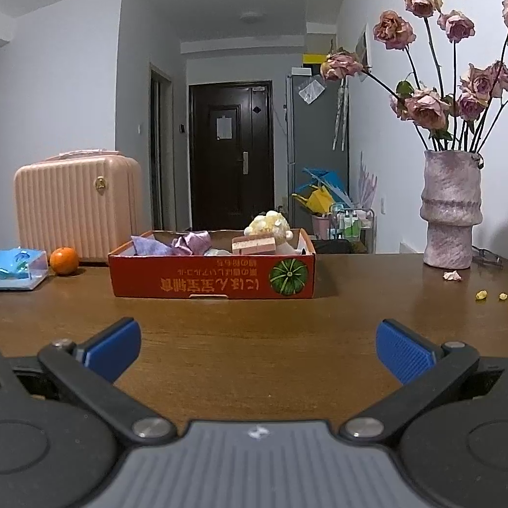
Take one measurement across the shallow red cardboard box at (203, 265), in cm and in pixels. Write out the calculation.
Real size ≈ 32.3 cm
Endpoints: (109, 267), (314, 263)
Apparent size = √((314 - 109)² + (267 - 263)²) = 205 px
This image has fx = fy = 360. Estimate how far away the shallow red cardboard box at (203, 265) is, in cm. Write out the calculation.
Distance = focal length · real size / apparent size = 360 · 32.3 / 205 = 56.7 cm
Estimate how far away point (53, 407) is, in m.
0.06
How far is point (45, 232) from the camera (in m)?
0.73
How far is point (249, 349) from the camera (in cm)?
39.8
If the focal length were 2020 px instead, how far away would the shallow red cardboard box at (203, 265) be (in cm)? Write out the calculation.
Distance = focal length · real size / apparent size = 2020 · 32.3 / 205 = 318.3 cm
